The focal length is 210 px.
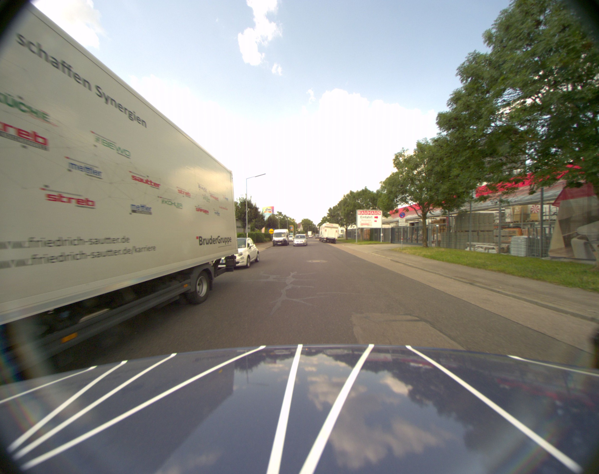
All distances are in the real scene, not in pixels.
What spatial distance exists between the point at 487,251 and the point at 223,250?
18573 mm

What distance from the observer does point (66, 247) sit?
2.08 m

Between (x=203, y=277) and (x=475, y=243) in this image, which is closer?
(x=203, y=277)

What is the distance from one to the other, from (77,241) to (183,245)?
6.08 feet

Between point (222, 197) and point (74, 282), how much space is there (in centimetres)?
437

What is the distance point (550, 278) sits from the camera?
7.24m

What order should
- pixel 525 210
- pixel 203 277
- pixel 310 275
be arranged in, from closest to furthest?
pixel 203 277 < pixel 310 275 < pixel 525 210

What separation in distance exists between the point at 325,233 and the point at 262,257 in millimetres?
24682

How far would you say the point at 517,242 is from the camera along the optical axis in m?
13.2

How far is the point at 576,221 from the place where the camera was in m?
10.2

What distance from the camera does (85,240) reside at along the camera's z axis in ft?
7.39

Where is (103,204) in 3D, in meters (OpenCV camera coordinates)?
(-2.33, -0.42, 2.48)

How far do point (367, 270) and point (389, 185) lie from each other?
1080 cm

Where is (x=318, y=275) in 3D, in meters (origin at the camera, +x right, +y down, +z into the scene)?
(0.71, 1.40, 8.31)

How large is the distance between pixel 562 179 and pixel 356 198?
31315 millimetres

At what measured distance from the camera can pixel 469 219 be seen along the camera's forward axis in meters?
17.6

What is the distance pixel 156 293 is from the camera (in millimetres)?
3502

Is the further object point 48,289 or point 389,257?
point 389,257

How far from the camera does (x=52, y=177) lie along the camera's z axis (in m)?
1.99

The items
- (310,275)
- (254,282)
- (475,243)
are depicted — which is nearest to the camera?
(254,282)

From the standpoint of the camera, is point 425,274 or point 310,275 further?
point 425,274

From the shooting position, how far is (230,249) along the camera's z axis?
21.6ft

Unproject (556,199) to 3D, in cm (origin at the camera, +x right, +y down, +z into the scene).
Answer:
(1337, -206, 1099)
